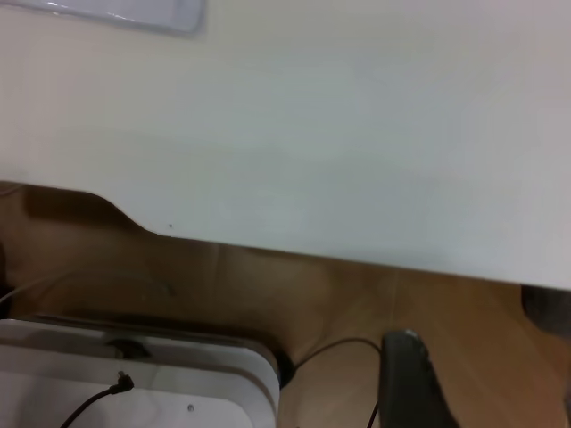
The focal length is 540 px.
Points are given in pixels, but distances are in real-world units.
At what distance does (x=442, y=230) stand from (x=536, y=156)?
0.09 m

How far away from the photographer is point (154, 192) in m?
0.41

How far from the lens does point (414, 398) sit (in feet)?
0.31

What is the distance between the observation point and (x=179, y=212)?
0.41 meters

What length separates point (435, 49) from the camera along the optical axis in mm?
414

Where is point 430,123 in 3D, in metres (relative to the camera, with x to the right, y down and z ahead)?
(0.114, -0.072, 0.413)

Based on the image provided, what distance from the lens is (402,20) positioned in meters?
0.41

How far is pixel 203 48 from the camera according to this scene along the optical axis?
416 millimetres

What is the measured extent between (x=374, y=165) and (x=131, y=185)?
0.18m

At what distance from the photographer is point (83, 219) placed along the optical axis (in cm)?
94.6

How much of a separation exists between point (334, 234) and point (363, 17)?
6.57 inches

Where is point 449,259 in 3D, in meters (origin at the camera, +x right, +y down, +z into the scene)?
(0.127, 0.031, 0.412)

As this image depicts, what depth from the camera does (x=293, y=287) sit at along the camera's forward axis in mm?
956

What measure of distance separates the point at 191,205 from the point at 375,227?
14.1 cm

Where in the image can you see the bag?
(134, 11)
